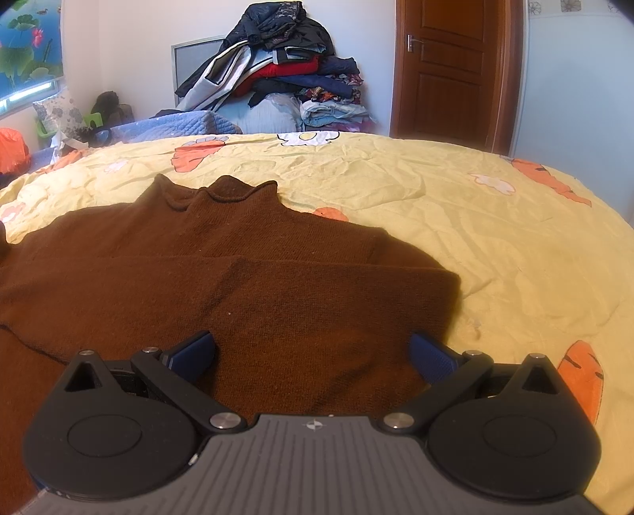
- What's the z-distance of the brown sweater at (222, 285) from the camera? Give it in inches. Return JSON.
- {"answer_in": 6.8}
- Along the optical axis, what's the offset from the spot at pixel (121, 281) to the yellow quilt at (456, 222)? Give it in inches. Return JSON.
- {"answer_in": 2.5}
- Tell me how far into the scene the door at (448, 67) sits, measured from the camera. Give it in inches. Return JSON.
- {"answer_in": 66.5}
- In three-dimensional space, how far apart are the spot at pixel (125, 117) and the yellow quilt at (456, 222)? Give it in inches. Return JSON.
- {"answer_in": 112.0}
